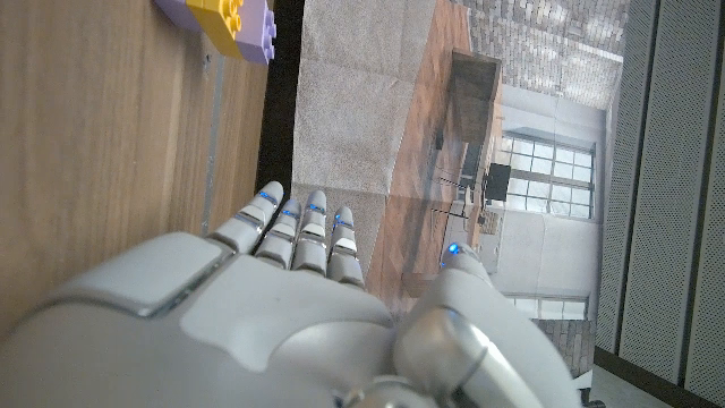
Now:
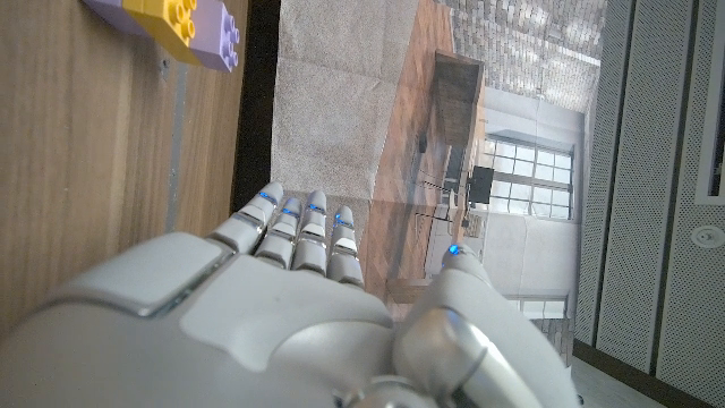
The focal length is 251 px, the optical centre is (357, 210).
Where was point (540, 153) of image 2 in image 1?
[560, 151]
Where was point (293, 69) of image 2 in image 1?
[315, 69]
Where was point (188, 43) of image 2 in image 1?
[234, 36]
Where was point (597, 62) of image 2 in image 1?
[619, 59]
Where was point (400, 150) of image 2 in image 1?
[417, 146]
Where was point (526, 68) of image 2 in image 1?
[544, 66]
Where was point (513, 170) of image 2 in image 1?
[531, 168]
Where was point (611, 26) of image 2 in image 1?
[634, 22]
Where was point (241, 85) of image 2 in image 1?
[265, 84]
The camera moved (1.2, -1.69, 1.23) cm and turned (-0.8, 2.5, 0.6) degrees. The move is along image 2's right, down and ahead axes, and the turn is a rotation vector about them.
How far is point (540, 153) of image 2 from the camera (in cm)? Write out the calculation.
Same point in image 1: (560, 151)
Lens distortion: small
Without the rotation = (560, 151) rotated by (0.8, -2.5, -0.6) degrees = (543, 147)
Parallax in y = 147 − 153 = -6 px, too small to triangulate
Estimated depth ≈ 61.1 cm
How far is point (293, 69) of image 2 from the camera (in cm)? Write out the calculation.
Same point in image 1: (315, 69)
Lens distortion: small, but non-square pixels can throw off triangulation
Estimated depth ≈ 46.3 cm
